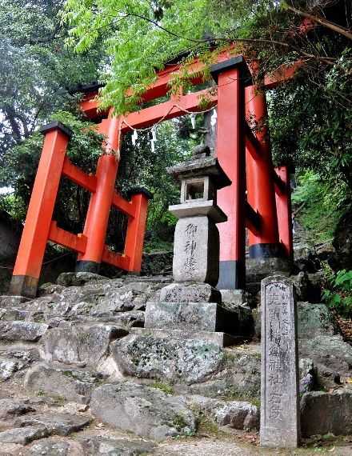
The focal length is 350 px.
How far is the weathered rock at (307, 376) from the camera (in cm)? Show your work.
Opposite edges: (308, 358), (308, 391)
True size ≈ 27.1 cm
Apparent size = 391 - 358 = 33 px
Distance = focal length * true size / apparent size = 350 * 27.1 / 33 = 287.4 cm
